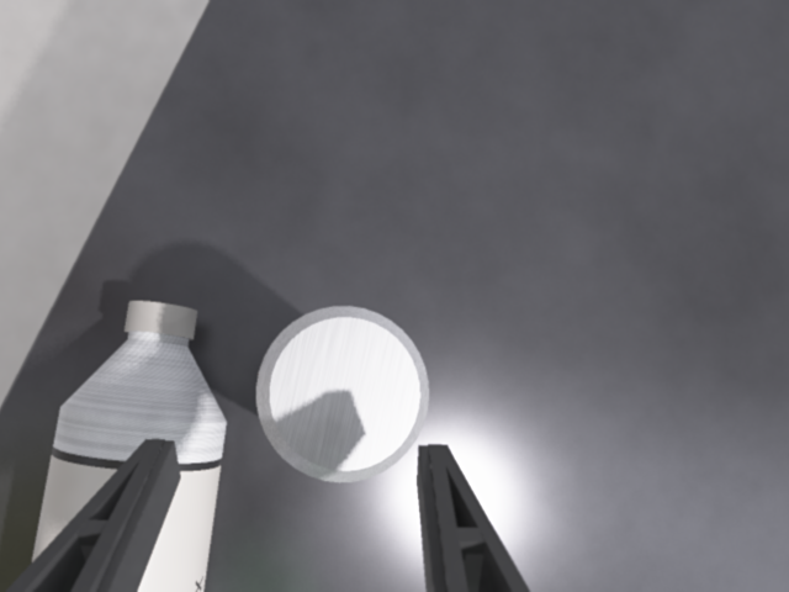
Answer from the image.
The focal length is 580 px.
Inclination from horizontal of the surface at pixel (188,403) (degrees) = 53°
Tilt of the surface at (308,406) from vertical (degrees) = 90°
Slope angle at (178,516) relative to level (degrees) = 42°
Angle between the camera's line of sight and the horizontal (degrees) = 75°
